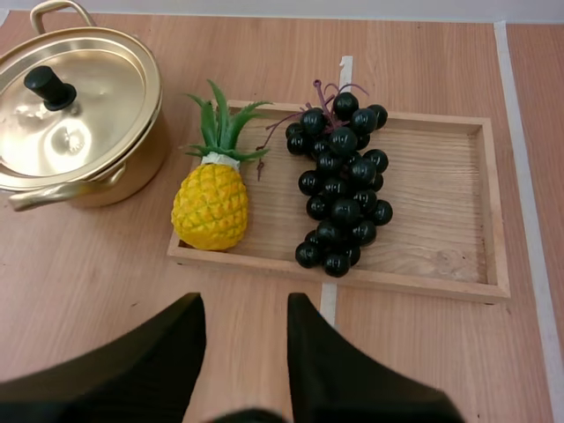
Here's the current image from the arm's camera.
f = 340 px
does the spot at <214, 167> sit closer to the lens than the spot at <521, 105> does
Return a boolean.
True
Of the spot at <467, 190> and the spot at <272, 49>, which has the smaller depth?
The spot at <467, 190>.
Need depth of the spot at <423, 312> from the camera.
About 267 millimeters.
